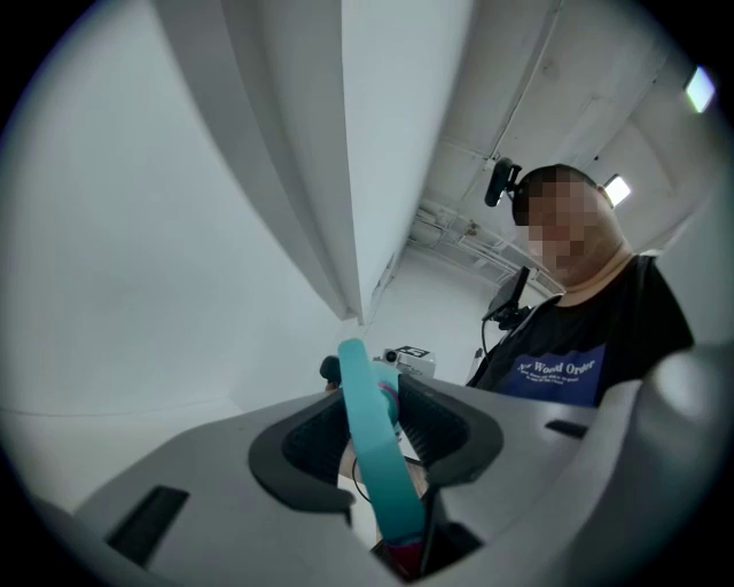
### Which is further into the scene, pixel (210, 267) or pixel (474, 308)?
Of pixel (210, 267) and pixel (474, 308), the one farther from the camera is pixel (474, 308).

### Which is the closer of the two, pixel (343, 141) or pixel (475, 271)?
Comparing how far pixel (343, 141) and pixel (475, 271) are from the camera, the nearer is pixel (343, 141).

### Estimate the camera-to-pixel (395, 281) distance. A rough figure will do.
Looking through the camera, pixel (395, 281) is about 263 centimetres away.

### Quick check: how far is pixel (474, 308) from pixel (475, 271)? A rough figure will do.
Going straight from pixel (474, 308) to pixel (475, 271) covers 67 centimetres.

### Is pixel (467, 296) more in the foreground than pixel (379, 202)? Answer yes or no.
no

